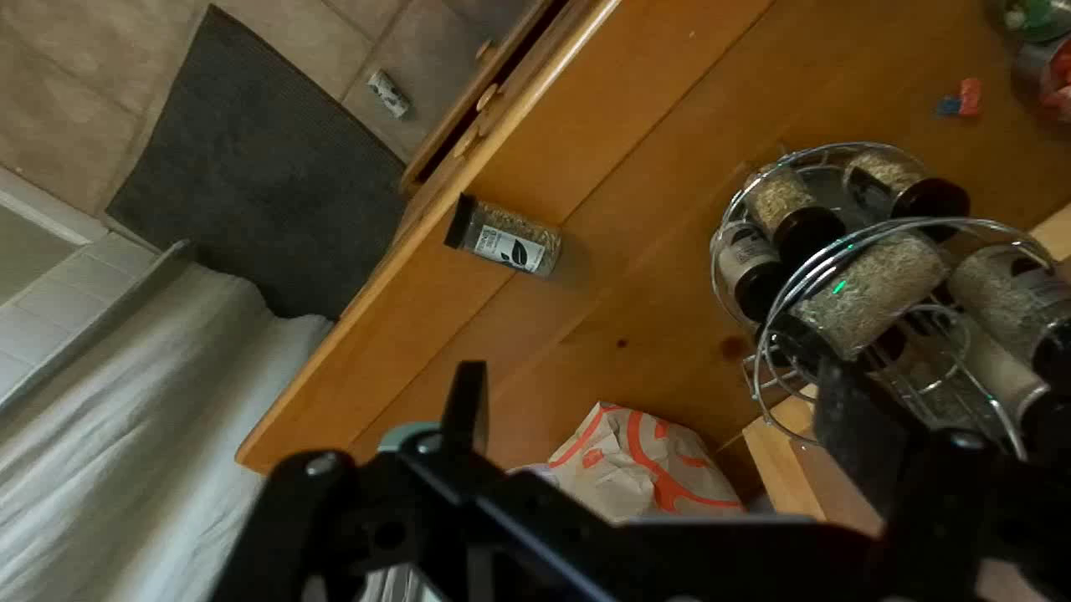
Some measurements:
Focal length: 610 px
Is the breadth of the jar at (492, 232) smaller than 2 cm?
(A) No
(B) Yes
A
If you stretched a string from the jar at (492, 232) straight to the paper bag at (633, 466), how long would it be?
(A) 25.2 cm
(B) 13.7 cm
A
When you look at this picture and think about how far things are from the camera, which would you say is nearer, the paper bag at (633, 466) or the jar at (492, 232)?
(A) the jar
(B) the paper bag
A
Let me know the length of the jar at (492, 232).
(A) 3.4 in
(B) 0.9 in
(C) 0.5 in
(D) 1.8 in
A
